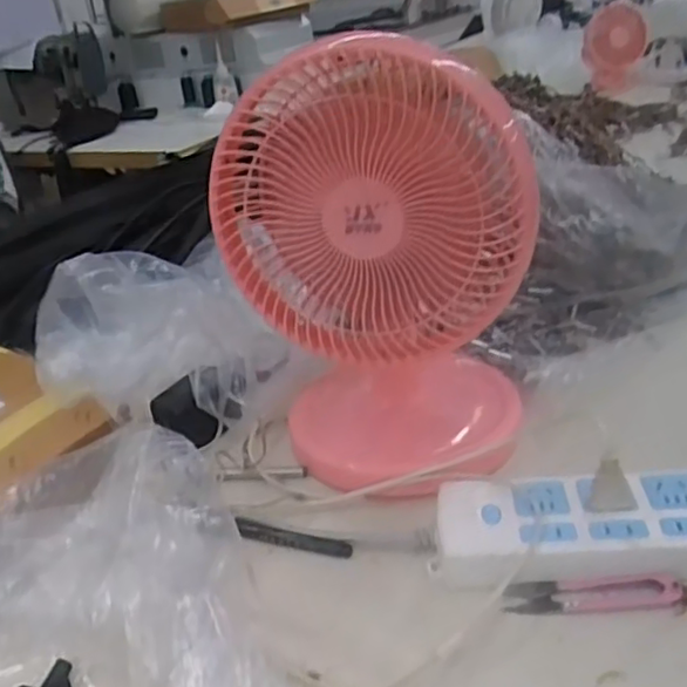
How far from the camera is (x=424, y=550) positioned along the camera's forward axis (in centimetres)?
48.8

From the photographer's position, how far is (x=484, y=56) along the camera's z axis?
6.629 ft

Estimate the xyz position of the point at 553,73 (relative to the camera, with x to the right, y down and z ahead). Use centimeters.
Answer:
(53.1, -68.2, 183.9)

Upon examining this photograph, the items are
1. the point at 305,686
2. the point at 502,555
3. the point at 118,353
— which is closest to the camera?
the point at 305,686

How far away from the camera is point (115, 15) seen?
226.7 cm

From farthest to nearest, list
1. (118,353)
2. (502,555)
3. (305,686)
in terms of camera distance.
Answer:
(118,353), (502,555), (305,686)

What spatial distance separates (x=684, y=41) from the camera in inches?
72.69

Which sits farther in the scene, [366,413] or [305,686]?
[366,413]

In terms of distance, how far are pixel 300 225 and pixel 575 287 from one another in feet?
1.153

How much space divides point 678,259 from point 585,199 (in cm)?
11.5

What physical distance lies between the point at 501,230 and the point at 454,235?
0.098 feet

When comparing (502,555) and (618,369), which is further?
(618,369)

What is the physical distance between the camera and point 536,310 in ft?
2.370

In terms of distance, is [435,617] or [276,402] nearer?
[435,617]

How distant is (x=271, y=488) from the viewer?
56.3cm

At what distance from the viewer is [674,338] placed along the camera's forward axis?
0.701 m

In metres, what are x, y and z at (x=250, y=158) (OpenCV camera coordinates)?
(-0.062, -0.122, 0.481)

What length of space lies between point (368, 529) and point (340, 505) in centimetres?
3.5

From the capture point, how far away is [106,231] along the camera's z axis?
3.127 ft

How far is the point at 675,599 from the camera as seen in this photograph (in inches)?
16.75

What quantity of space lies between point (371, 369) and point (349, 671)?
28.1 cm

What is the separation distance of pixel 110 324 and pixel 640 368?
1.528 ft

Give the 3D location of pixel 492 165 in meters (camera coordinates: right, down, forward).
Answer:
(0.089, -0.106, 0.434)
